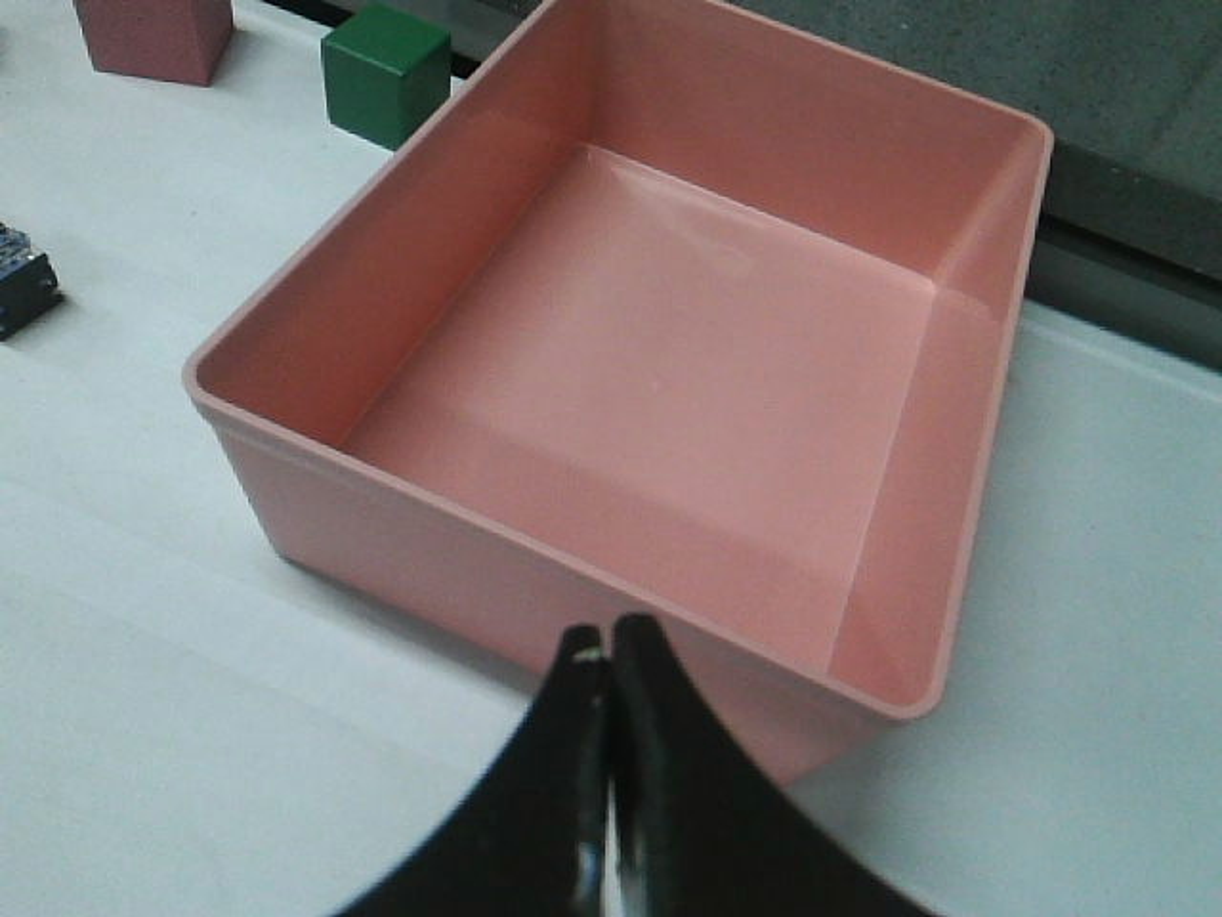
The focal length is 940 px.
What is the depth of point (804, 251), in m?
0.514
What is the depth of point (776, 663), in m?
0.255
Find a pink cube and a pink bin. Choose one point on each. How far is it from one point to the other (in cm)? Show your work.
Pink cube: pixel (159, 39), depth ~ 49.3 cm
Pink bin: pixel (652, 339), depth ~ 45.6 cm
Gap across the image ~ 30.0 cm
Depth gap = 49.3 - 45.6 = 3.7 cm
Total distance = sqrt(gap across the image**2 + depth gap**2) = sqrt(30.0**2 + 3.7**2) = 30.2 cm
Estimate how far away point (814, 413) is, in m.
0.444
